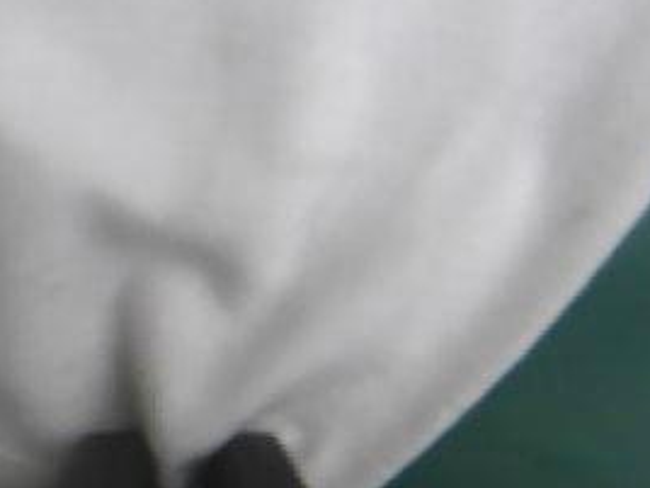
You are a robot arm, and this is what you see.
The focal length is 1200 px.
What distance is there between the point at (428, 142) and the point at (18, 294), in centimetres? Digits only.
3.7
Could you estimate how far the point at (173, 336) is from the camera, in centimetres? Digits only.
10.2
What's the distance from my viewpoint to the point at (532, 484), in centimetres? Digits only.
11.2
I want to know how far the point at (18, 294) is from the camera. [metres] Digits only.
0.100
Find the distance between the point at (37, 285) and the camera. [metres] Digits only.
0.100
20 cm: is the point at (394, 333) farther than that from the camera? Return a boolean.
false
